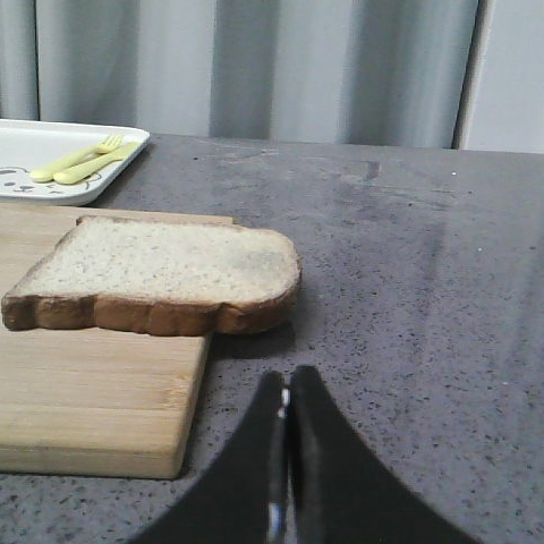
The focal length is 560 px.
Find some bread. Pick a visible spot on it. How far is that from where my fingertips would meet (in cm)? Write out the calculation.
Where the fingertips would meet: pixel (298, 412), depth ≈ 11.7 cm
Bread: pixel (158, 275), depth ≈ 28.7 cm
Ahead = object depth - fingertip depth = 28.7 - 11.7 = 17.0 cm
Right of the fingertips ≈ -6.8 cm
Down from the fingertips ≈ -2.3 cm
Straight-line distance = √(ahead² + right² + down²) = √(17.0² + (-6.8)² + (-2.3)²) = 18.5 cm
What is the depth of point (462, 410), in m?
0.256
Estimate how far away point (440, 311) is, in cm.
34.0
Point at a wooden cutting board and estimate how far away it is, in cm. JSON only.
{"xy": [51, 387], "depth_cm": 22.9}
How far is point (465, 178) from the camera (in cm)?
61.7
